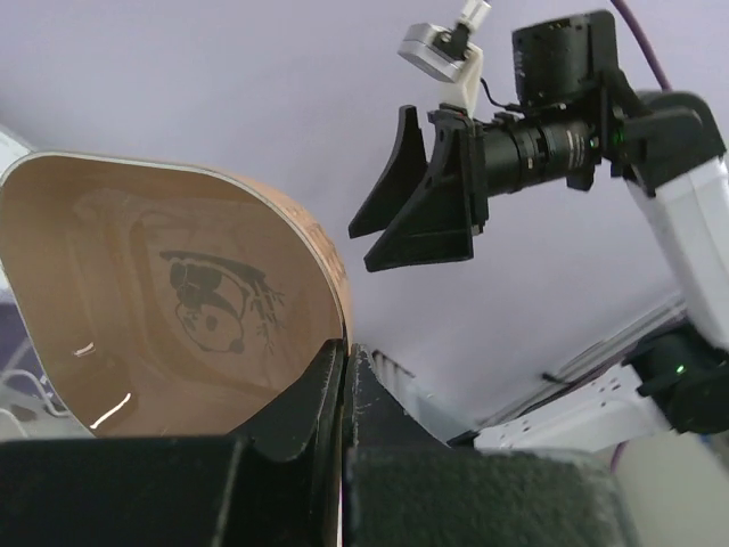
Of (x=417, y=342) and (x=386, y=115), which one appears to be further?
(x=417, y=342)

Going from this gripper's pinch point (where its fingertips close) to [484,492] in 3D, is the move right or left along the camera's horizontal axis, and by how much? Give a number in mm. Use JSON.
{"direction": "right", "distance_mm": 16}

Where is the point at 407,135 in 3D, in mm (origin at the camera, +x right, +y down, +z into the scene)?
(30, -122, 381)

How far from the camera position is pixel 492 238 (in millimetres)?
691

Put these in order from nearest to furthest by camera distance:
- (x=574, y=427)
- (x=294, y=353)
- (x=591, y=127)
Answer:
(x=294, y=353)
(x=591, y=127)
(x=574, y=427)

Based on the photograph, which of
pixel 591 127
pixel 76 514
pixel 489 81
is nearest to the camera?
pixel 76 514

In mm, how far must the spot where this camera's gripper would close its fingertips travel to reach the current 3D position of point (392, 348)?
677

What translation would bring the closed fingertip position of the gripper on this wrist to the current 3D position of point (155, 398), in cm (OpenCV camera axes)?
(-8.9, 3.0, 4.9)

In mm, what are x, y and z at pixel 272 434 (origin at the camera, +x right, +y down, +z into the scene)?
(-17, 27, 75)

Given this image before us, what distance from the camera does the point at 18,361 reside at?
381 mm

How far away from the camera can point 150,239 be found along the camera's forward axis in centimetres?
18.0

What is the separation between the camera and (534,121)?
35.0 cm

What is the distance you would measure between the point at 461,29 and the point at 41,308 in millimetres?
291

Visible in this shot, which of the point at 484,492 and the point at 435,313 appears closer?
the point at 484,492

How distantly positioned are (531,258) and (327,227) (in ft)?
1.07

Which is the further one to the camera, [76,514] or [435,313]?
[435,313]

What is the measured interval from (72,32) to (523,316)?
76.7 centimetres

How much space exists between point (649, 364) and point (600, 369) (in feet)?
1.23

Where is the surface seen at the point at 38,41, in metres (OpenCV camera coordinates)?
(-0.412, -0.290, 0.543)

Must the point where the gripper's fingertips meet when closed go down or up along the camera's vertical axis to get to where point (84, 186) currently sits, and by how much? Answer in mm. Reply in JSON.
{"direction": "up", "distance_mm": 58}

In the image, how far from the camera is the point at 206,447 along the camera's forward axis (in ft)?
0.11

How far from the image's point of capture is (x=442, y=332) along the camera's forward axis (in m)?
0.79

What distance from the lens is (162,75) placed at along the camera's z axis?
0.56m

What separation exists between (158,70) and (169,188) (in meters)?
0.50

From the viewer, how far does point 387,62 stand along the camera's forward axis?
0.56m

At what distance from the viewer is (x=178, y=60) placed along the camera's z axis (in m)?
0.56

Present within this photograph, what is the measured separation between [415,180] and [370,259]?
103mm
